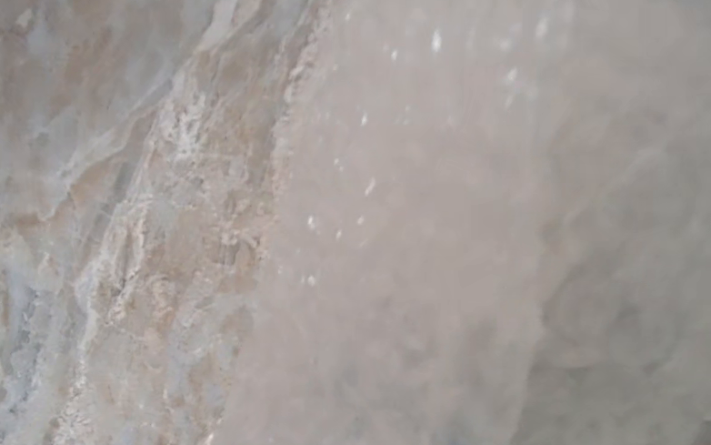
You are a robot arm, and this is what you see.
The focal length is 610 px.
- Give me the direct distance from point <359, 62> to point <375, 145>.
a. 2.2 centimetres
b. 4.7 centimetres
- a
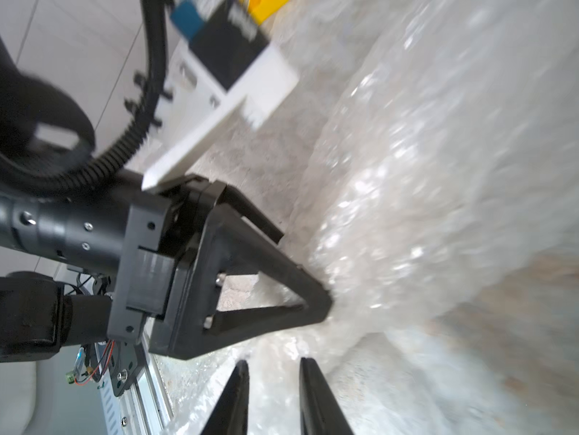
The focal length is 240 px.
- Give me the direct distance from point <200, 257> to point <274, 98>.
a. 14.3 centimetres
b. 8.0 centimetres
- b
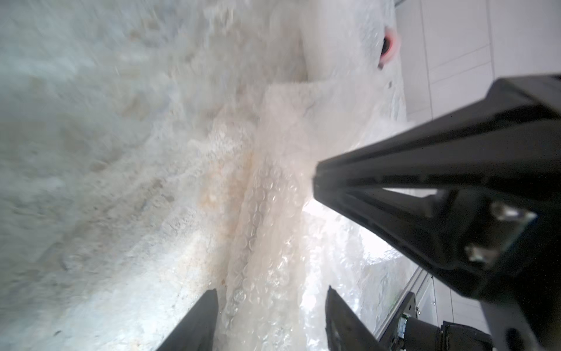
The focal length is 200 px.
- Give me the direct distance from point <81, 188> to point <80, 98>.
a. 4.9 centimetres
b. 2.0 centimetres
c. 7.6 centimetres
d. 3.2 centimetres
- a
